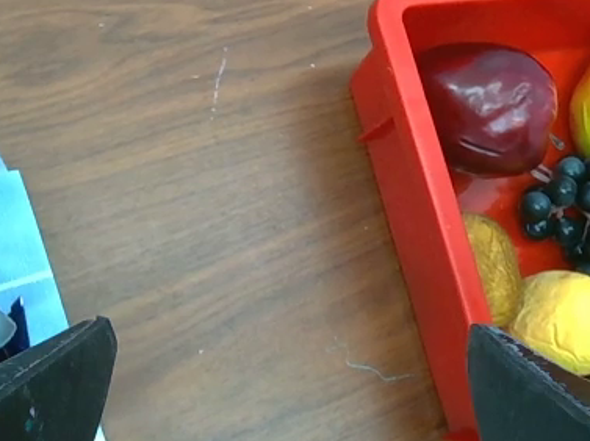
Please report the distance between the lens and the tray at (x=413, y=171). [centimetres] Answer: 29.2 centimetres.
